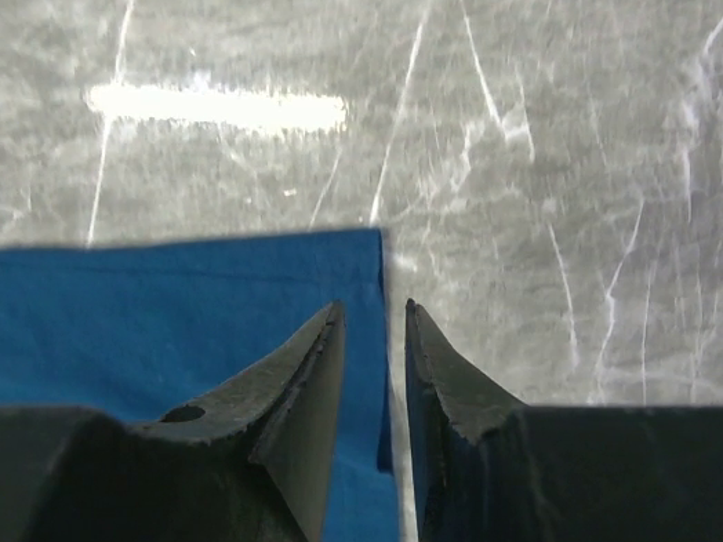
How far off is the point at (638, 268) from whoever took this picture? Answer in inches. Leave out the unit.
7.6
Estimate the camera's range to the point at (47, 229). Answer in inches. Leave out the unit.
9.7
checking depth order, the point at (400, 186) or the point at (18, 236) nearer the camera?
point at (400, 186)
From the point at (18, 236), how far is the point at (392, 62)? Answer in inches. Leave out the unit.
7.3
